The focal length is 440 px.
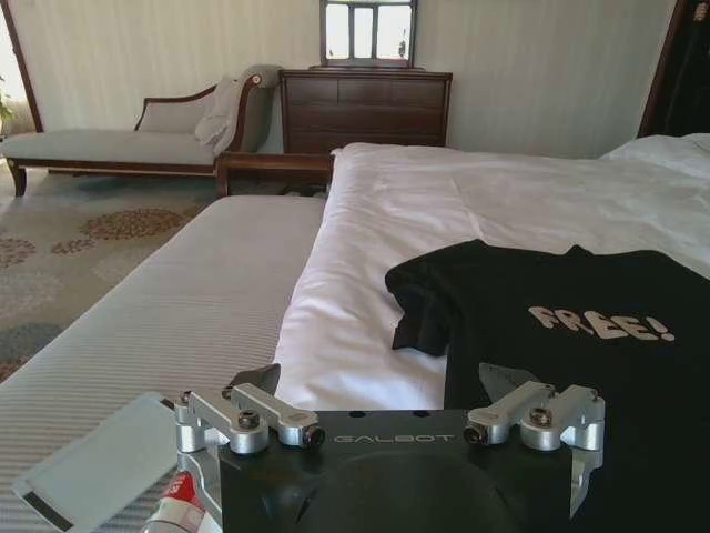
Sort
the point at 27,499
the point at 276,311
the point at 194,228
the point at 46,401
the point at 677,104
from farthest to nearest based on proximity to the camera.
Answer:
1. the point at 677,104
2. the point at 194,228
3. the point at 276,311
4. the point at 46,401
5. the point at 27,499

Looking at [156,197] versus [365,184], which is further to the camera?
[156,197]

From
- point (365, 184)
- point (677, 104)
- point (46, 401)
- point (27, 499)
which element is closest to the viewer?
point (27, 499)

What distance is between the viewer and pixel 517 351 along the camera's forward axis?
47.3 centimetres

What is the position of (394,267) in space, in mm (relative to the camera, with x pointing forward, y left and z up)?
(650, -56, 9)

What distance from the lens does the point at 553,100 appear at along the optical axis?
3347 mm

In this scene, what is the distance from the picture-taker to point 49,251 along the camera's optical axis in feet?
7.428

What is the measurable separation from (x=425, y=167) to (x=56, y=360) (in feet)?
3.402

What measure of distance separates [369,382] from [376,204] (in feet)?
2.157

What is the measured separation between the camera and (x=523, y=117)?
11.183 ft

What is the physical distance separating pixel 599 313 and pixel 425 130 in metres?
2.692

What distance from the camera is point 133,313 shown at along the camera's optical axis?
89.9 cm

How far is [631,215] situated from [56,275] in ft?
7.413

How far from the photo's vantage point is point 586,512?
315 mm

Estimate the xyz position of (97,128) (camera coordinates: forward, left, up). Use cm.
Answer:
(359.6, 215.0, 120.2)

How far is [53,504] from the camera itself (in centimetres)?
50.5

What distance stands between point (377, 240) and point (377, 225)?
9.5 centimetres

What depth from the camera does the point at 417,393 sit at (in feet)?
1.418

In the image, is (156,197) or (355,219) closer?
(355,219)

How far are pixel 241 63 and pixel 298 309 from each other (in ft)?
10.852

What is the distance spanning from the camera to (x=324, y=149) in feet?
10.215

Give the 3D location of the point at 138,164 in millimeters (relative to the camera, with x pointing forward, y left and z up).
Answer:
(2986, 1499, 744)
